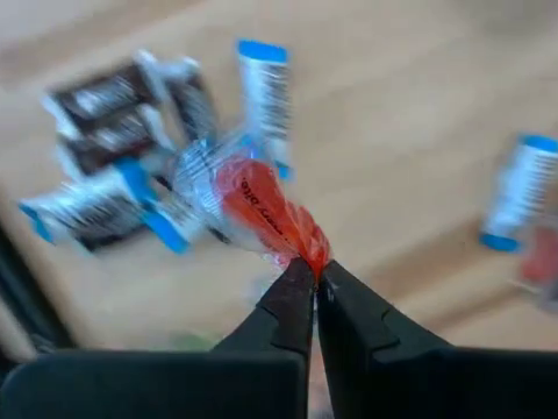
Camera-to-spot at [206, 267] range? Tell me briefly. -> 11.8 inches or so.
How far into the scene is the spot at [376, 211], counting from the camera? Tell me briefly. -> 11.7 inches or so.
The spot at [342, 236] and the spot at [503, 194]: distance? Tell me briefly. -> Somewhere around 5.1 inches.
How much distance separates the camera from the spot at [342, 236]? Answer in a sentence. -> The depth is 11.8 inches.
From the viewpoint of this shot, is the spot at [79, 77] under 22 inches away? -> yes
